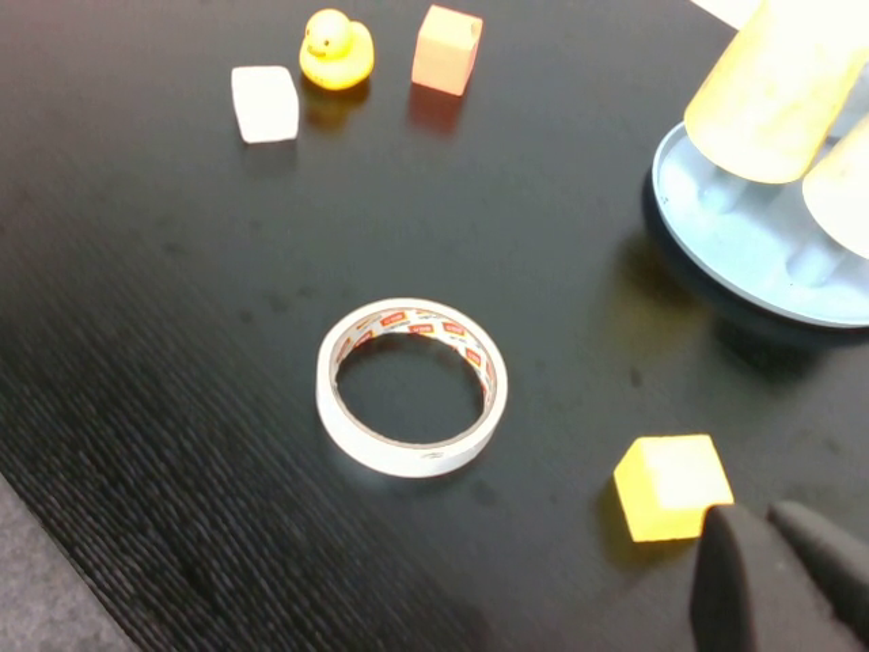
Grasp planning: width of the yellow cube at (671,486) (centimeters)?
Approximately 4.7 centimeters.
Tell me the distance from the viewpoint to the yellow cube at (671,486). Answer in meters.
Roughly 0.343 meters.
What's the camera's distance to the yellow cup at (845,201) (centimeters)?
Approximately 40.6 centimeters.
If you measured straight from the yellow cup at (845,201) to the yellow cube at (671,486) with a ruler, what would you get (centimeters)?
About 17.7 centimeters apart.
